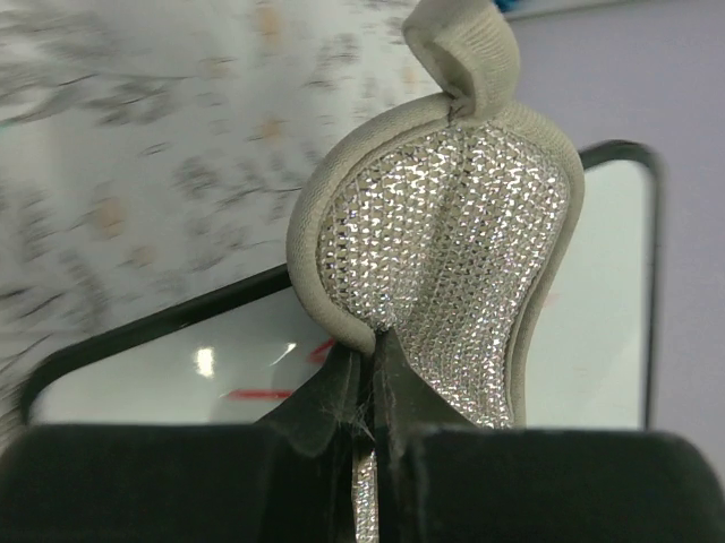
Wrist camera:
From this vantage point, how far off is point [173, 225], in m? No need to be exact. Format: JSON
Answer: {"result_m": 0.19}
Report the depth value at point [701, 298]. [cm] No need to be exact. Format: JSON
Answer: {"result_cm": 42}
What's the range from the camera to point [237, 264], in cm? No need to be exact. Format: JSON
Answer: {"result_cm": 22}
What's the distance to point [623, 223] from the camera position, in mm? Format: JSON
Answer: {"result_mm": 155}
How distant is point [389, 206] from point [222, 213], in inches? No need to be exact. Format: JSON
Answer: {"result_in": 4}
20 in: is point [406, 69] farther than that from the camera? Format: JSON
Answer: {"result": false}
